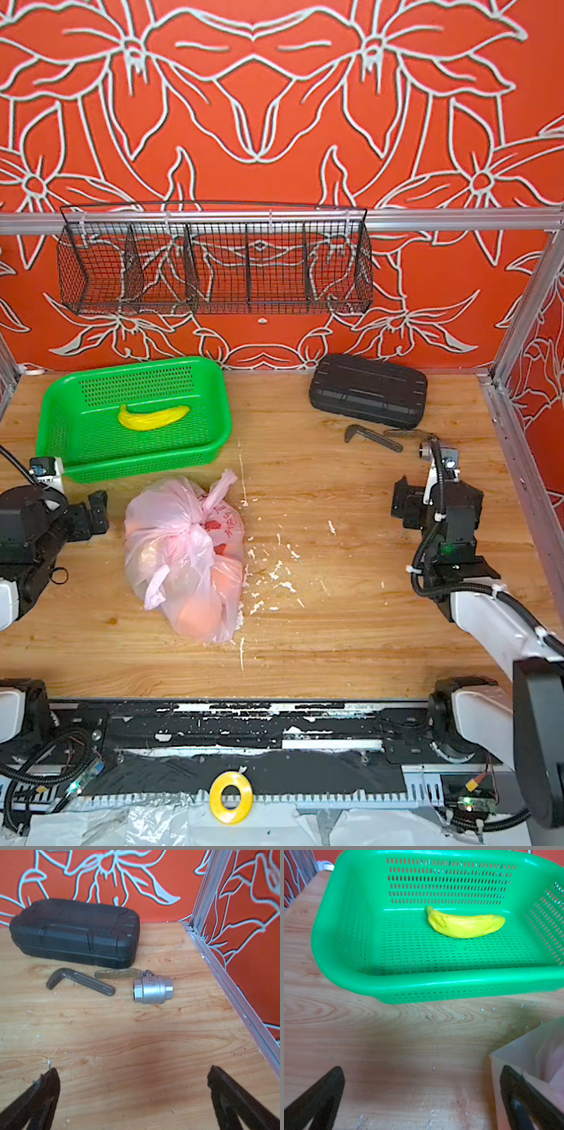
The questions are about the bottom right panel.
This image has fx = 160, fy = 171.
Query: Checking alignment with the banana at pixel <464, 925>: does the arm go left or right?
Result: Right
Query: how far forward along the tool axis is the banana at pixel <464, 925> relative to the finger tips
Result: ~22 centimetres
